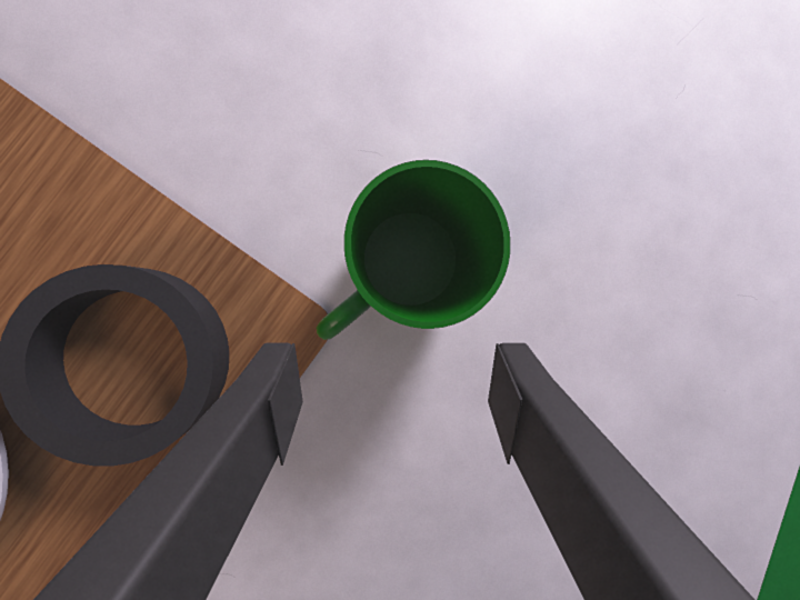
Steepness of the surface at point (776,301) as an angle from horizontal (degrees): 0
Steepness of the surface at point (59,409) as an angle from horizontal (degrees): 90
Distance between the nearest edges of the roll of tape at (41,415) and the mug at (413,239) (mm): 57
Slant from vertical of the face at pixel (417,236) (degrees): 90
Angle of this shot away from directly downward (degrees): 5
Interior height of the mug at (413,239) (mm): 64
